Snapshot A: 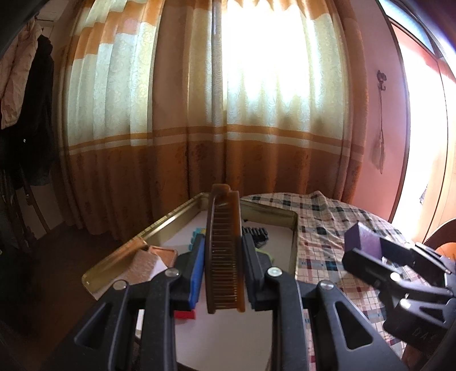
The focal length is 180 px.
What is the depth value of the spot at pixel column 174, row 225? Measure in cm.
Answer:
28.5 centimeters.
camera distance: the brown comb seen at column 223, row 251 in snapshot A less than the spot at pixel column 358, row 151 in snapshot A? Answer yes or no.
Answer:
Yes.
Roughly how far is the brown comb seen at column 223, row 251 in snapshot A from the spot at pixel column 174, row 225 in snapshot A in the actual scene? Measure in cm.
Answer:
19.5 centimeters.
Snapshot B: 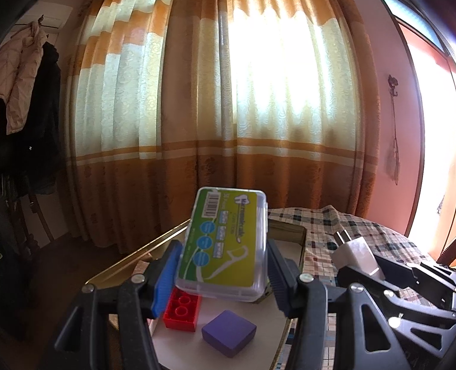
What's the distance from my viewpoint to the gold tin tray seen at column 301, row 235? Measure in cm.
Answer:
29.3 centimeters.
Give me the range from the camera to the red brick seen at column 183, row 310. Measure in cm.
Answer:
14.8 centimeters.
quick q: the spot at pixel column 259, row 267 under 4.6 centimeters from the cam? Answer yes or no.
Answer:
No.
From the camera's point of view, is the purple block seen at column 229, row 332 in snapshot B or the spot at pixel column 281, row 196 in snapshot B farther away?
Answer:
The spot at pixel column 281, row 196 in snapshot B.
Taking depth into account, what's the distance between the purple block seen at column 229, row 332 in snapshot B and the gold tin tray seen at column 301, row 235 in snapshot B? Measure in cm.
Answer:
21.8 centimeters.
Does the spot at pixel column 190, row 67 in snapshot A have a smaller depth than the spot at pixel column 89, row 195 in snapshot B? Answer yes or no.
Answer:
Yes.
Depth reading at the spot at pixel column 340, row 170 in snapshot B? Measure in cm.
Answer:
65.2 centimeters.
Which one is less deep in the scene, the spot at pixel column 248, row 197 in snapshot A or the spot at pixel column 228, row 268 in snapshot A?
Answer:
The spot at pixel column 228, row 268 in snapshot A.
